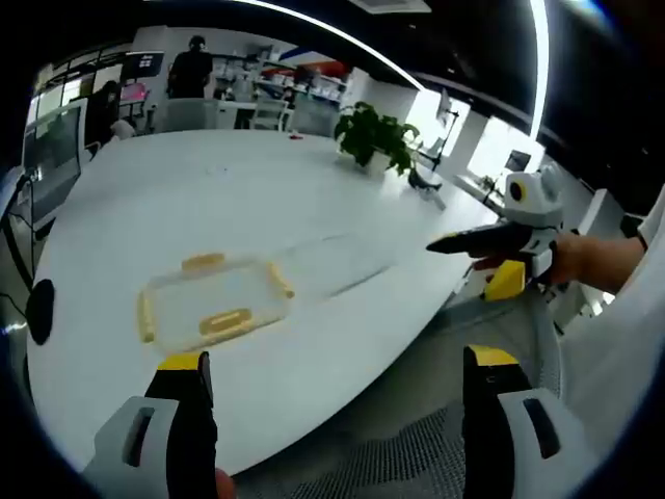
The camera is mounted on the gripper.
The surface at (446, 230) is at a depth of 69.6 cm.
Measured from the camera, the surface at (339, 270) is 36.1 cm away.
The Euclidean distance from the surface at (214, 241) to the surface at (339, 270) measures 21.1 cm.
